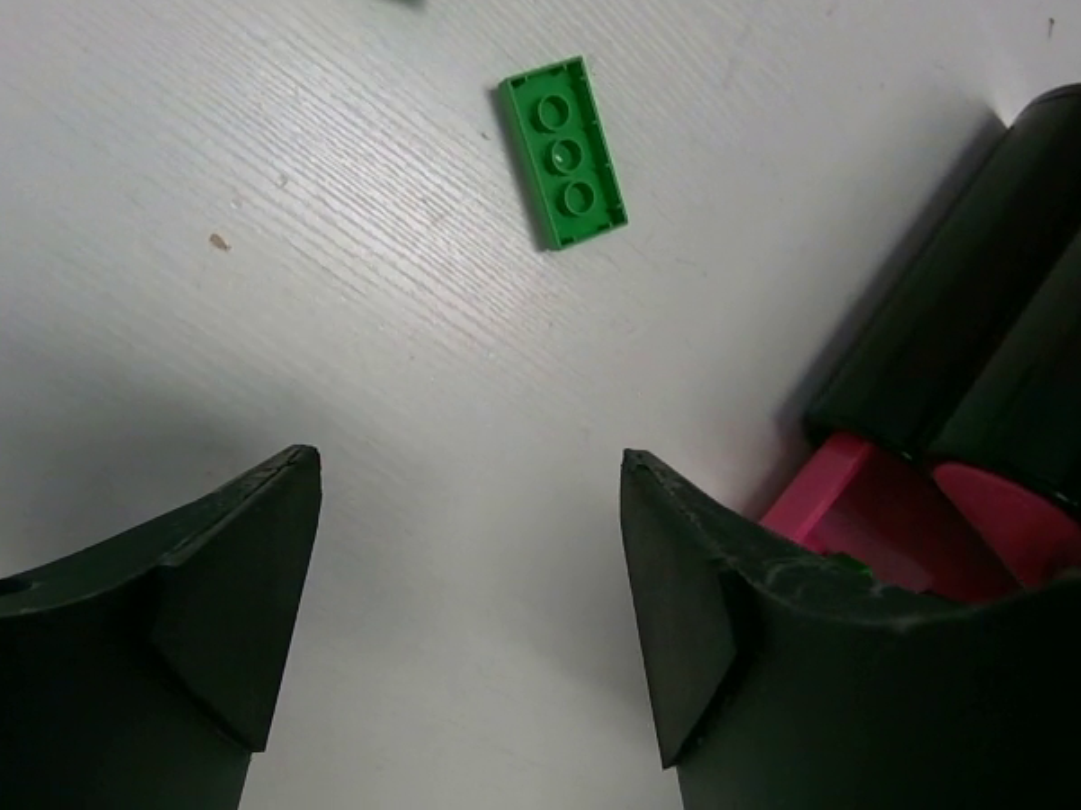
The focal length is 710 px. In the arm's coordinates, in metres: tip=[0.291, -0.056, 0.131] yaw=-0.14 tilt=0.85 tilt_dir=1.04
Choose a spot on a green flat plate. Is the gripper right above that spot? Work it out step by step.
Green flat plate: at (563, 153)
Where the gripper would land: (352, 395)
Gap right in the image ≈ 0.080 m
Gap up in the image ≈ 0.090 m
Image right, in the arm's axes = (cos(yaw), sin(yaw)) = (cos(-0.14), sin(-0.14)) = (0.990, -0.140)
Image up, in the arm's axes = (-sin(yaw), cos(yaw)) = (0.140, 0.990)
Move = gap right × image right + gap up × image up = 0.080 × (0.990, -0.140) + 0.090 × (0.140, 0.990) = (0.092, 0.078) m
Target = tip + move = (0.291, -0.056) + (0.092, 0.078) = (0.383, 0.022) m
Length of the move = √(0.092² + 0.078²) = 0.121 m
Lined up (within 0.02 m)? 0.121 ≥ 0.02, so no
